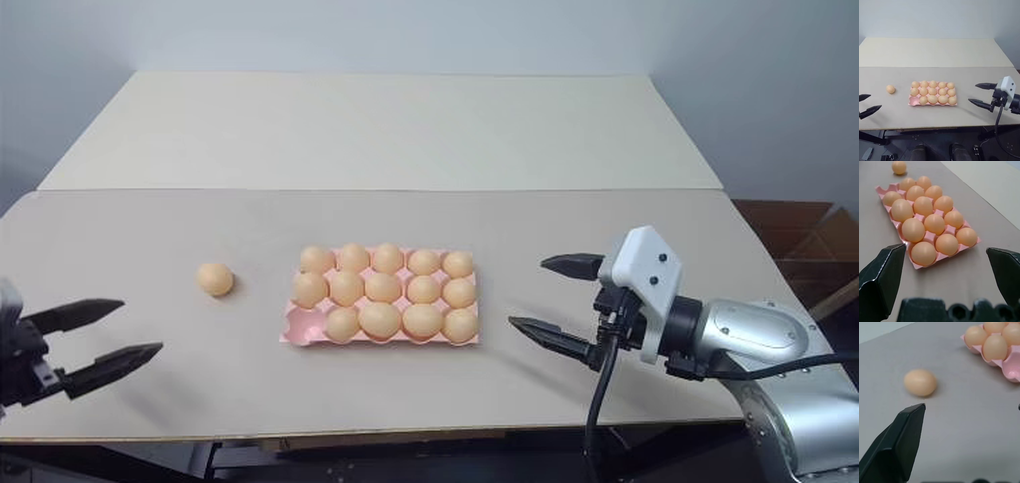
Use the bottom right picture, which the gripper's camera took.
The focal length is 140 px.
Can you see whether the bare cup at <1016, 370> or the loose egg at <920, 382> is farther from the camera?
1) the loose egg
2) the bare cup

2

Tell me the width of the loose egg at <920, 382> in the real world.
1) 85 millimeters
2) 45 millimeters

2

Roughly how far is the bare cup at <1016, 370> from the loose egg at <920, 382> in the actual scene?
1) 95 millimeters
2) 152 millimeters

2

